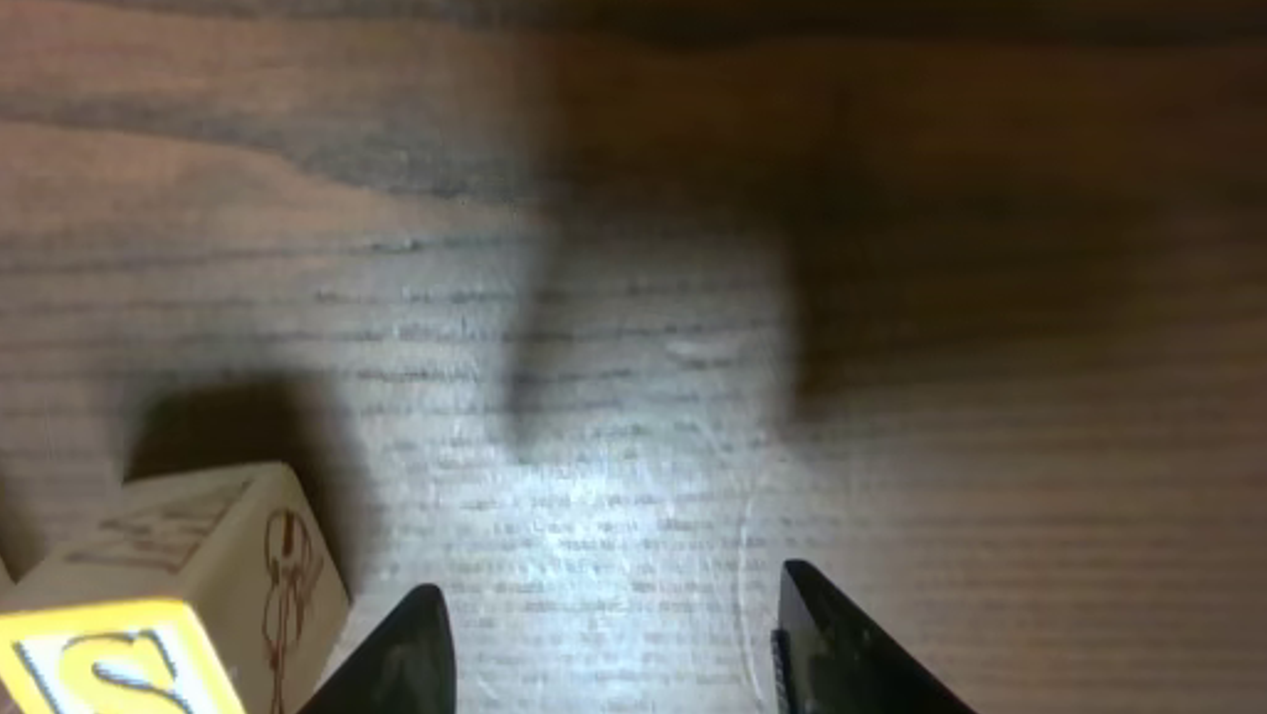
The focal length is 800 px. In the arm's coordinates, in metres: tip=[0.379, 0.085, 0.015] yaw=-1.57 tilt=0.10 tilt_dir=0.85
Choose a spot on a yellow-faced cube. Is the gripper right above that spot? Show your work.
Yellow-faced cube: at (156, 641)
Where the gripper would land: (602, 523)
Error right in the picture ≈ -0.051 m
Error up in the picture ≈ 0.000 m
Picture right, in the arm's axes = (cos(yaw), sin(yaw)) = (cos(-1.57), sin(-1.57)) = (0.001, -1.000)
Picture up, in the arm's axes = (-sin(yaw), cos(yaw)) = (1.000, 0.001)
Move = error right × picture right + error up × picture up = -0.051 × (0.001, -1.000) + 0.000 × (1.000, 0.001) = (0.000, 0.051) m
New position = tip + move = (0.379, 0.085) + (0.000, 0.051) = (0.379, 0.136) m
Distance to move = √(0.000² + 0.051²) = 0.051 m
Lined up (within 0.02 m)? 0.051 ≥ 0.02, so no
